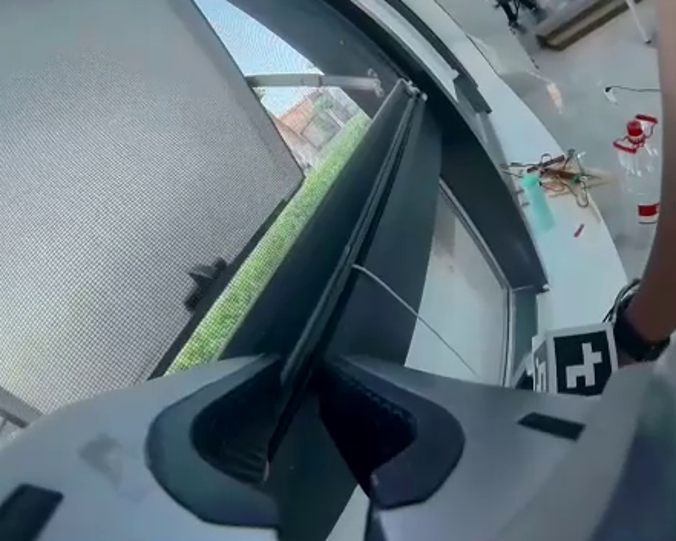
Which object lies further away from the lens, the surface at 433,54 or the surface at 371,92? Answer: surface at 433,54
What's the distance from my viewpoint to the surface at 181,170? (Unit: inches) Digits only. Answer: 13.7
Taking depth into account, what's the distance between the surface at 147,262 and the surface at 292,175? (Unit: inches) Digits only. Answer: 16.1
